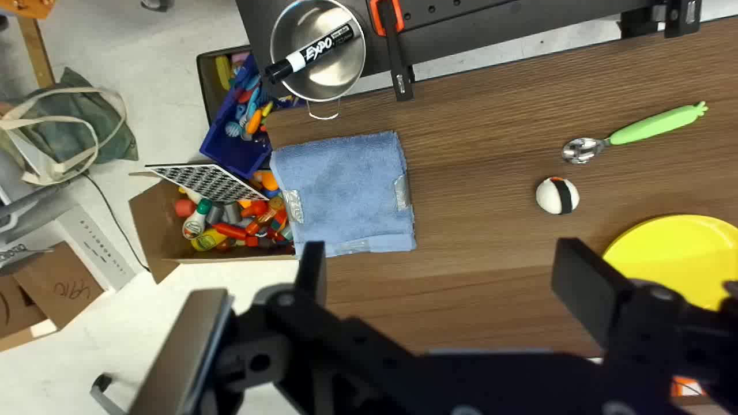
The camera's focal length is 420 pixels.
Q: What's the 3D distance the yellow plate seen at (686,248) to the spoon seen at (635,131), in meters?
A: ~0.176 meters
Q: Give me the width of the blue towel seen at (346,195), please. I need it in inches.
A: ~6.8 inches
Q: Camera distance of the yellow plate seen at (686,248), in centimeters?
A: ~53.8 centimeters
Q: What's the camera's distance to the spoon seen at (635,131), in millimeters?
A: ~489 millimeters
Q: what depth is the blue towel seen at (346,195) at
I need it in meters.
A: ~0.571 meters
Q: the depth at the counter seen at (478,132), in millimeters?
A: ~526 millimeters
